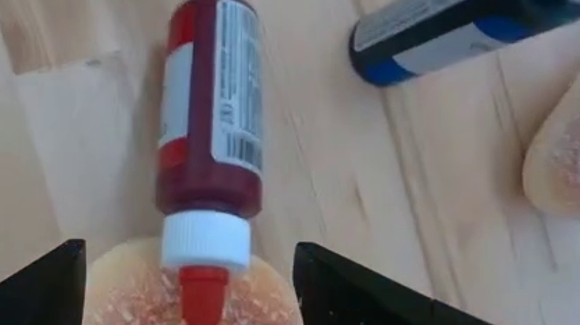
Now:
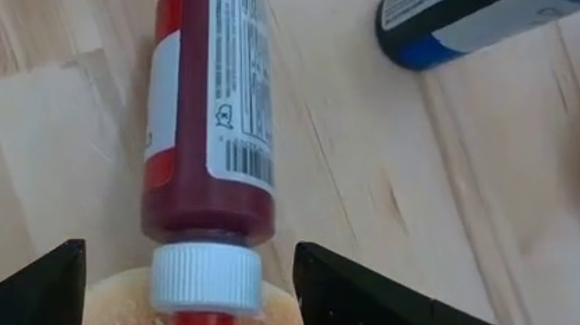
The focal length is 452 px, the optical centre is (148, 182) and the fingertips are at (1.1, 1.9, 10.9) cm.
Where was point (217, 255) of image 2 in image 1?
[216, 221]
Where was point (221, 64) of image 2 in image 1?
[225, 72]
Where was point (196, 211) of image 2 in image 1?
[201, 187]
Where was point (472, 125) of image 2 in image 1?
[424, 134]
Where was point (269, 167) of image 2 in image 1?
[259, 156]
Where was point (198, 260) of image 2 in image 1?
[201, 225]
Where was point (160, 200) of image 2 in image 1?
[171, 178]
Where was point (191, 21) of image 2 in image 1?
[201, 36]
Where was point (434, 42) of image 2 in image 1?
[394, 64]
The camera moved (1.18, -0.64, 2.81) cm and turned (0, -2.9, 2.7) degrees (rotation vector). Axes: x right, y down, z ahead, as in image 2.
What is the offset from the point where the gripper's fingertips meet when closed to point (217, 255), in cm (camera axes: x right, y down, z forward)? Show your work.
Match in image 1: (216, 221)
Lens distortion: small
Corrected for the turn = (216, 221) rotated by (0, 2.9, -2.7) degrees = (241, 218)
Disparity in y = 218 - 255 = -37 px
Pixels from centre = 218 - 182 = 36 px
Depth = (focal length × move down - pixels from centre × move ahead) / disparity = (452 × (-0.64) - 36 × 2.81) / (-37) = (-289.28 - 101.16) / (-37) = -390.44 / (-37) = 10.6 cm
Right of the camera = (x - centre x) × depth / focal length = (217 - 148) × 10.6 / 452 = 1.6 cm
Down from the camera = (y - centre y) × depth / focal length = (255 - 182) × 10.6 / 452 = 1.7 cm
Offset = (right, down, depth) - fingertips = (1.6, 1.7, 10.6) - (1.1, 1.9, 10.9) = (0.5, -0.2, -0.3) cm
If I closed now, would that point be between the fingertips? yes
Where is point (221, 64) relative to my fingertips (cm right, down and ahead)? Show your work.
Match in image 1: (225, 72)
Lens distortion: small
Corrected for the turn = (225, 72) rotated by (0, 2.9, -2.7) degrees = (243, 67)
Disparity in x = 243 - 221 = 22 px
Pixels from centre = 243 - 148 = 95 px
Depth = (focal length × move right - pixels from centre × move ahead) / disparity = (452 × 1.18 - 95 × 2.81) / 22 = (533.36 - 266.95) / 22 = 266.41 / 22 = 12.1 cm
Right of the camera = (x - centre x) × depth / focal length = (221 - 148) × 12.1 / 452 = 2.0 cm
Down from the camera = (y - centre y) × depth / focal length = (64 - 182) × 12.1 / 452 = -3.2 cm
Offset = (right, down, depth) - fingertips = (2.0, -3.2, 12.1) - (1.1, 1.9, 10.9) = (0.9, -5.1, 1.2) cm
If I closed now, would that point be between the fingertips? no
